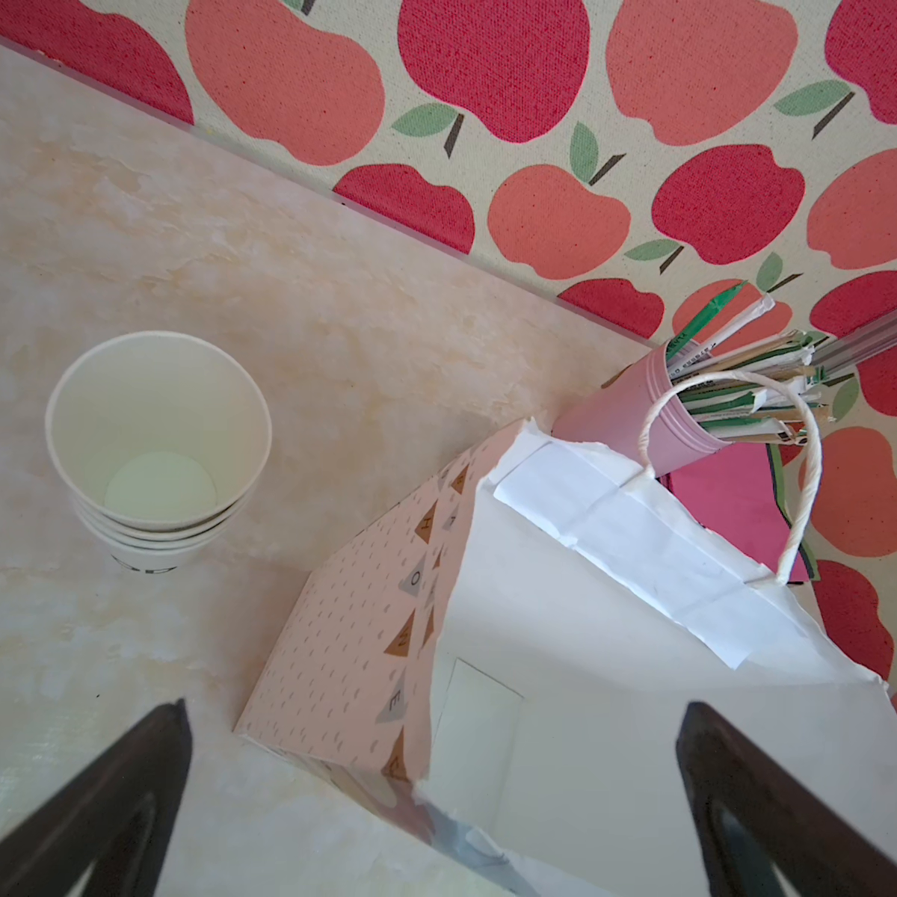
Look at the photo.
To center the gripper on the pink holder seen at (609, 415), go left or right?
right
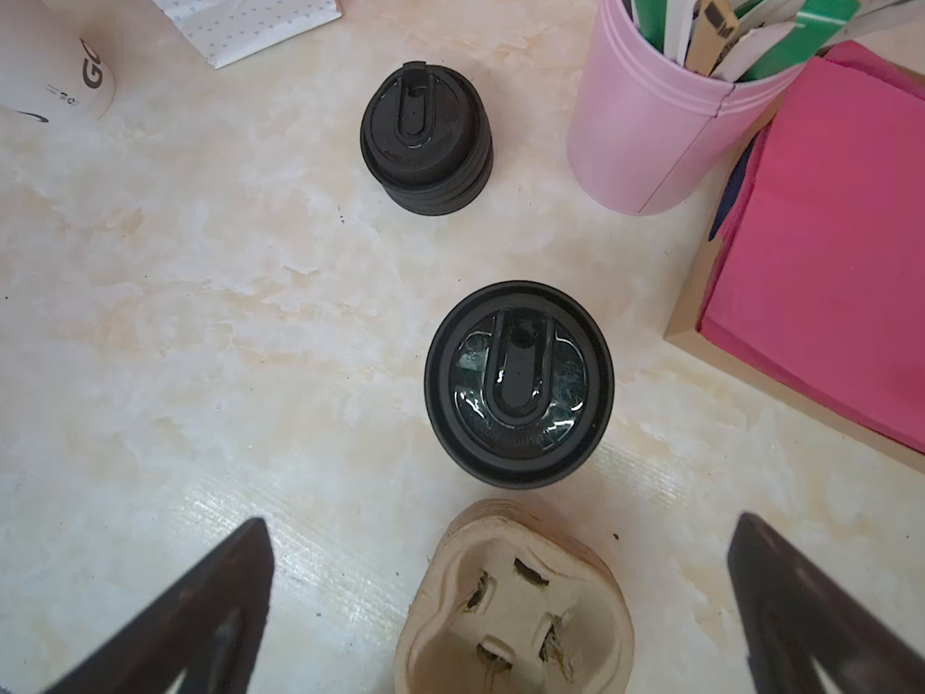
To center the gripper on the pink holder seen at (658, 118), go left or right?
right
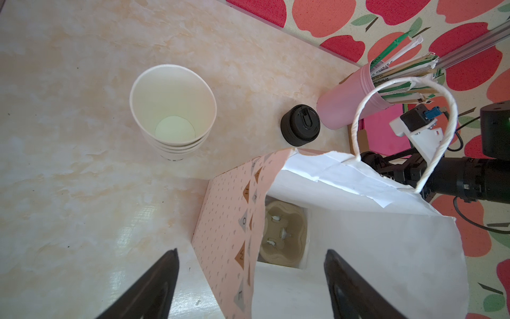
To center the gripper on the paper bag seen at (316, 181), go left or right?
right
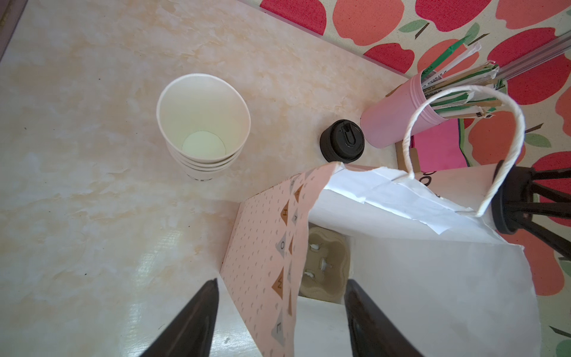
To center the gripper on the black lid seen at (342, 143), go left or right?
right
